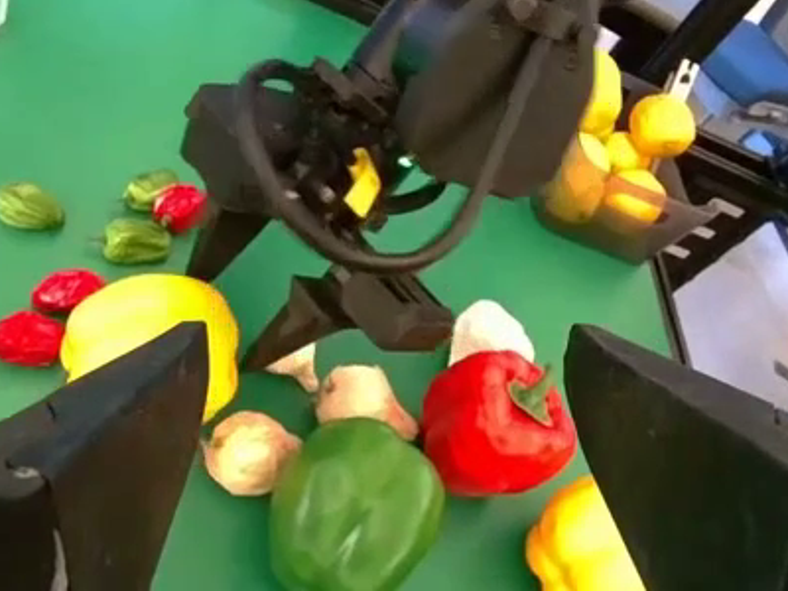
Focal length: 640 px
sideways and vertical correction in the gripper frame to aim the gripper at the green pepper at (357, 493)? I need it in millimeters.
You'd move 1 millimeter right and 145 millimeters down.

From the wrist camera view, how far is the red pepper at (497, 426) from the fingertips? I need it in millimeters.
About 238 millimeters.

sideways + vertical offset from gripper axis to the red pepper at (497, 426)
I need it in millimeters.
The in-plane displacement from the gripper axis to the red pepper at (497, 426) amounts to 74 millimeters right and 143 millimeters down.

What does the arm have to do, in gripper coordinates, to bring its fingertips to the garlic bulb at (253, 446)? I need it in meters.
Move the gripper 0.049 meters left, 0.147 meters down and 0.166 meters forward.

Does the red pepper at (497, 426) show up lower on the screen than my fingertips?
Yes.

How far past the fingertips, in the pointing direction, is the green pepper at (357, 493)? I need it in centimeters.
13.0 centimeters more.

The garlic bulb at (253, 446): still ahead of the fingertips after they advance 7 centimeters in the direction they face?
yes

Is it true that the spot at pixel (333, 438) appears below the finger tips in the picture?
Yes.

